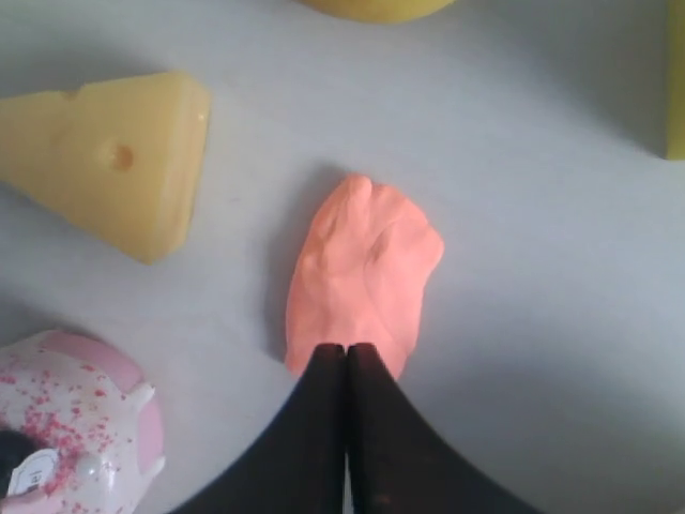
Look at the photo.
**Question:** how far forward must the claw go to be level with the pink strawberry cake located at (x=64, y=418)
Round it. Use a full sentence.
**Answer:** The axial distance from the jaws to the pink strawberry cake located at (x=64, y=418) is 1 inch.

**Question:** To center the gripper's aim on the pink strawberry cake located at (x=64, y=418), which vertical direction in the camera picture? Use a full sentence.
**Answer:** To point straight at the pink strawberry cake located at (x=64, y=418), the robot's hand shifts in its camera picture down.

**Question:** Fingertips to the cheese wedge located at (x=112, y=156), what's the distance? Round it. Use a full sentence.
**Answer:** Distance from the claw tips to the cheese wedge located at (x=112, y=156) is estimated at 4 inches.

**Question:** Left or right: which way must the jaws travel to line up with the pink strawberry cake located at (x=64, y=418)? Use a full sentence.
**Answer:** The lateral correction needed for the pink strawberry cake located at (x=64, y=418) is to the left.

